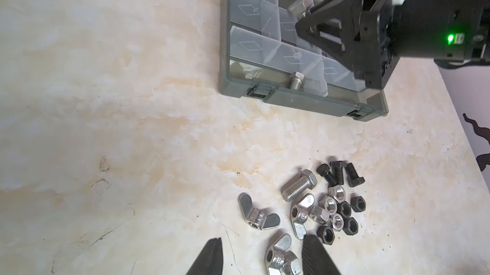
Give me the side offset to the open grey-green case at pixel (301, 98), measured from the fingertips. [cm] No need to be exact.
Just about 6 centimetres to the right.
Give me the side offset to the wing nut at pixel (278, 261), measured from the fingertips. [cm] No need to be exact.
Just about 2 centimetres to the right.
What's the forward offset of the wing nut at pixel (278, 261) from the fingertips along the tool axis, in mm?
101 millimetres more.
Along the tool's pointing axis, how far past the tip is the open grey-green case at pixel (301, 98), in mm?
About 239 millimetres along the axis.
